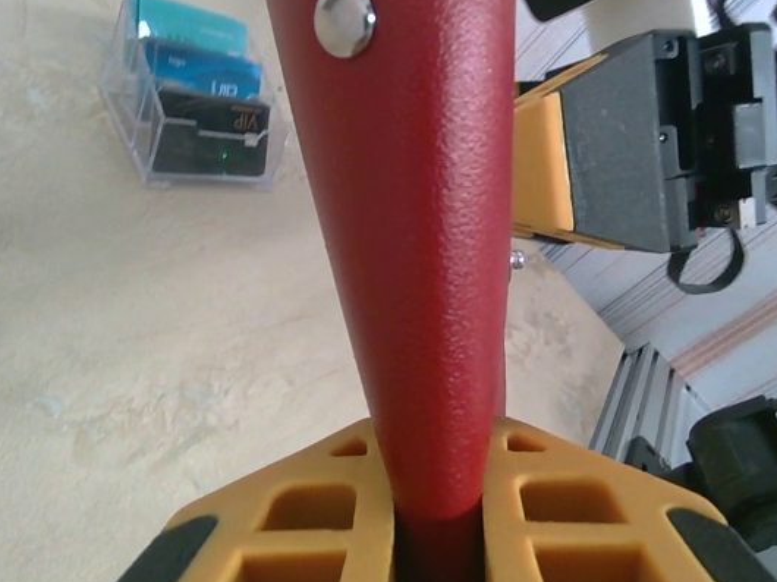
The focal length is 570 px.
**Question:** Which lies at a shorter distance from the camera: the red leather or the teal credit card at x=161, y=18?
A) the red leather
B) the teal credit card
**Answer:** A

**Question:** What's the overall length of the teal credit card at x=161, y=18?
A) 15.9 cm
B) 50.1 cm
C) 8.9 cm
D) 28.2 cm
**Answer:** C

